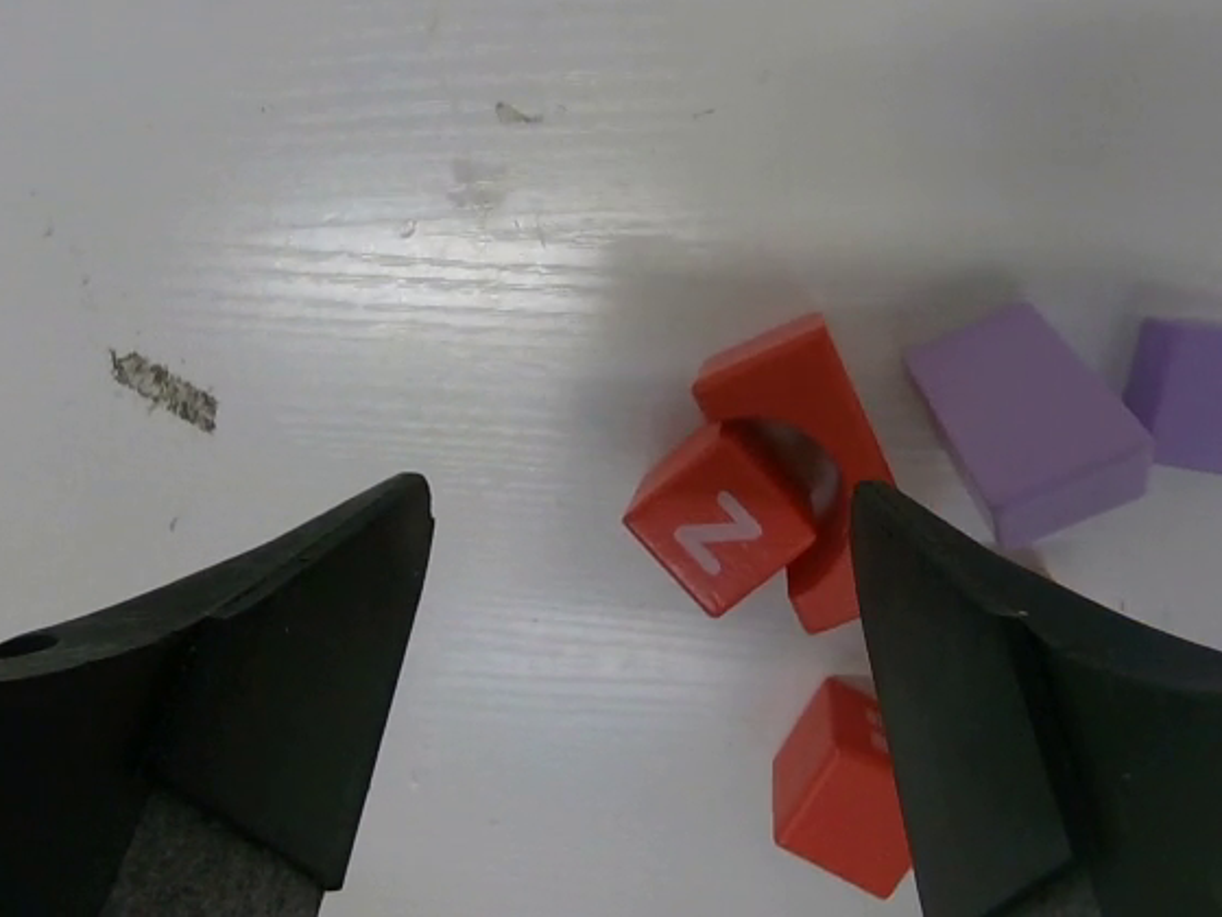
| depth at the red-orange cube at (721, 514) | 0.176 metres. |
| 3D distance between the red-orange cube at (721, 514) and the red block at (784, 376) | 0.031 metres. |
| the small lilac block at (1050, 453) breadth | 0.031 metres. |
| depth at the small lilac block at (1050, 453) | 0.152 metres. |
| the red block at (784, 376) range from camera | 0.170 metres. |
